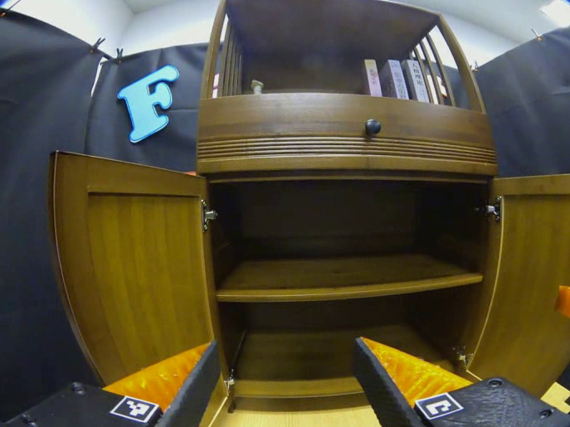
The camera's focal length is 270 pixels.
| depth to pixel (353, 173) | 39.5 cm |
| the cabinet seen at (344, 134) depth estimate | 39.0 cm |
| straight-line distance the cabinet seen at (344, 134) to pixel (232, 422) | 72.5 cm |
| viewer distance to pixel (385, 62) | 61.1 cm |
| depth reading for pixel (328, 354) | 60.2 cm |
